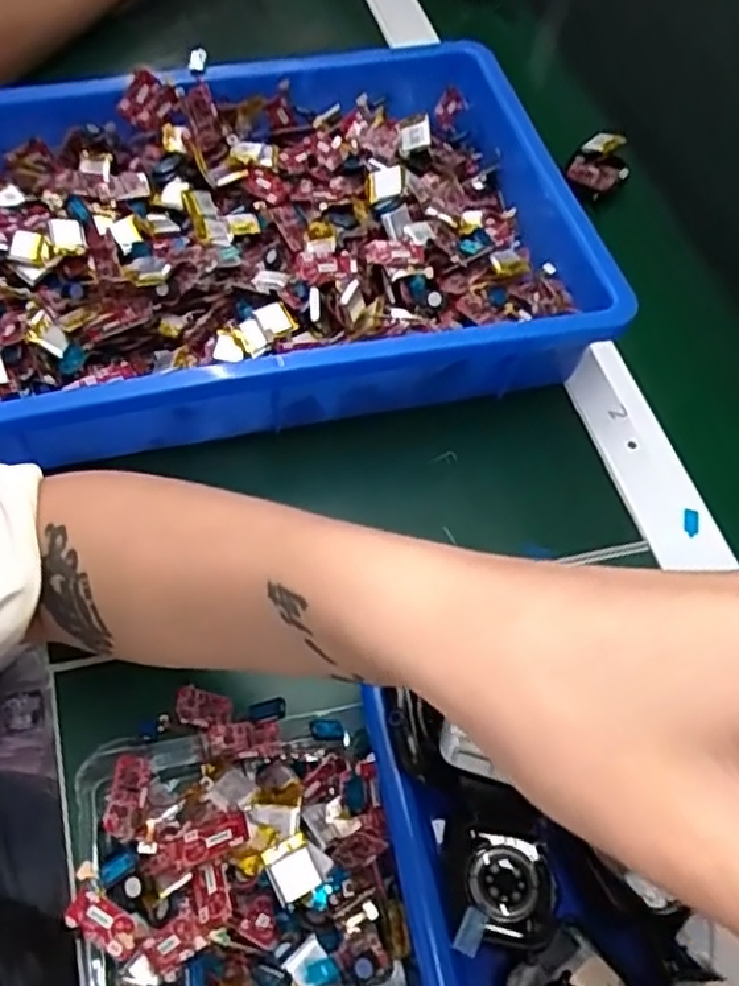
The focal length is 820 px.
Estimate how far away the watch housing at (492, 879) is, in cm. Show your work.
Endpoints: (474, 826), (474, 954)
Physical size ≈ 4.7 cm
Size in the image = 954 - 826 = 128 px
Distance = focal length × physical size / size in the image = 820 × 4.7 / 128 = 30.1 cm
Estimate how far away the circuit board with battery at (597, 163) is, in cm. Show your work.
Endpoints: (597, 132), (597, 202)
Physical size ≈ 4.7 cm
Size in the image = 202 - 132 = 70 px
Distance = focal length × physical size / size in the image = 820 × 4.7 / 70 = 55.1 cm
